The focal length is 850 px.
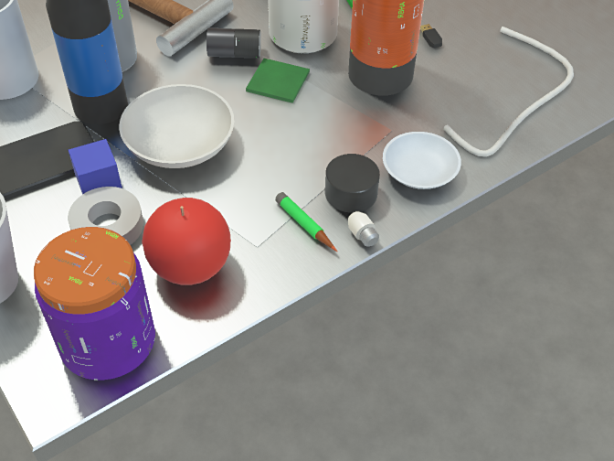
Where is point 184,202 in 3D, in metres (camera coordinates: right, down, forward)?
(-0.111, -0.025, 0.765)

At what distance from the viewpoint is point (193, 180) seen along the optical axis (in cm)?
87.9

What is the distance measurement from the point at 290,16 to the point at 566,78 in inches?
12.88

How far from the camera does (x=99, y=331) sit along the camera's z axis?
66.9 cm

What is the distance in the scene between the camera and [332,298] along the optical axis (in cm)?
163.0

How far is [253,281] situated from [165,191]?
0.147 metres

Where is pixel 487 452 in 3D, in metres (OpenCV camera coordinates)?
(0.304, 0.374, 1.434)

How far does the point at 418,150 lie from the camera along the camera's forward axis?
906 millimetres

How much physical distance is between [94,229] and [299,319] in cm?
93.7

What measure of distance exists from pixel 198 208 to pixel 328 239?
13.5 centimetres

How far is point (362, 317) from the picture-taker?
1603mm

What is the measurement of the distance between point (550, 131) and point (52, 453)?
60.7 centimetres

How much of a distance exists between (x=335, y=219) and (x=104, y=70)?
0.286 meters

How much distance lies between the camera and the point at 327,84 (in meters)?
0.979

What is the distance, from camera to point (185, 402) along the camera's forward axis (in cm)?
148.5

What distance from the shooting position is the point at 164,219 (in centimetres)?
75.3

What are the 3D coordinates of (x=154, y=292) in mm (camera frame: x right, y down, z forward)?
(-142, 57, 790)

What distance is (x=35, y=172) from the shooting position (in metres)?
0.874
